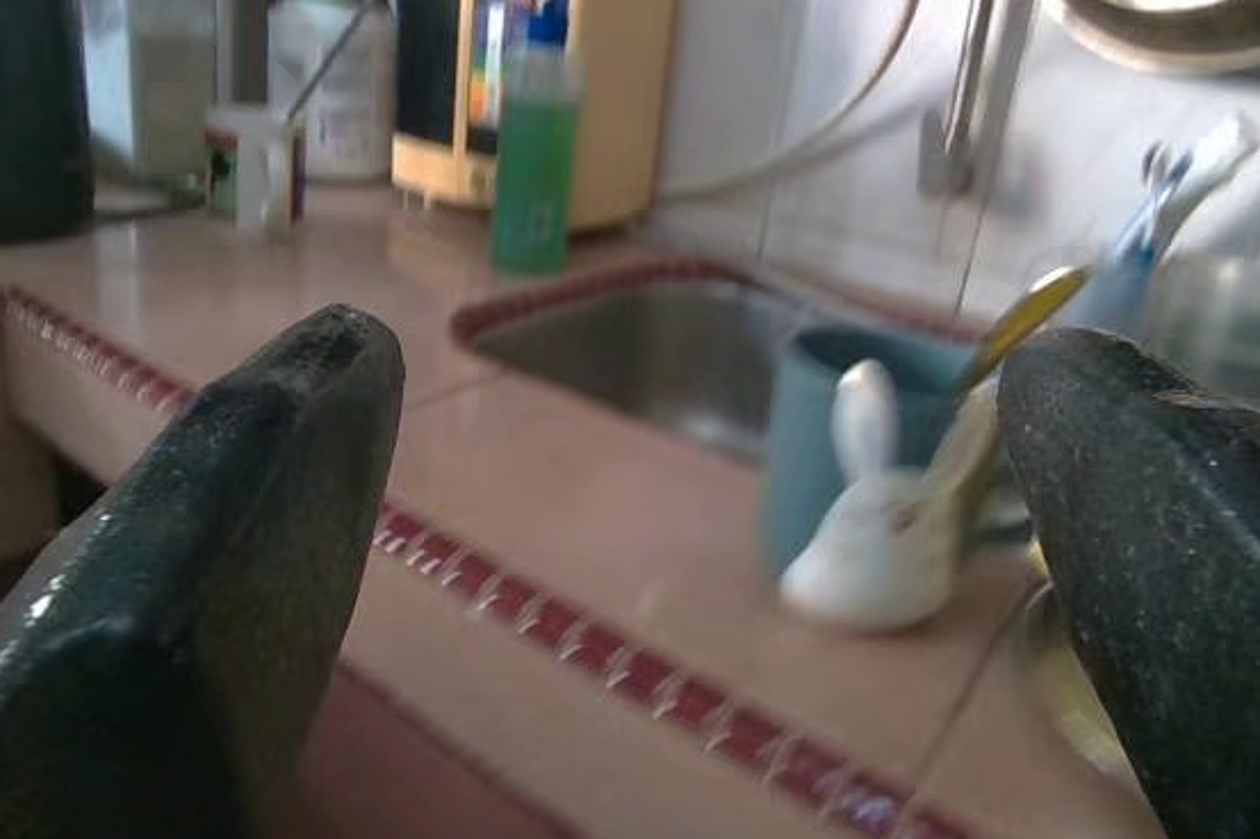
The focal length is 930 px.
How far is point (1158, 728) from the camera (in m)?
0.07
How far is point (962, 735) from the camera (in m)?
0.28
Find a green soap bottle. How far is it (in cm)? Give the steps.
Location: (541, 80)
Opposite edges: (526, 273), (547, 4)
Size in the image = √((547 - 526)² + (273 - 4)²) = 270 px
Real size ≈ 19.9 cm
Distance from the camera = focal length · real size / size in the image = 930 · 19.9 / 270 = 68.5 cm
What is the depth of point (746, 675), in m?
0.29
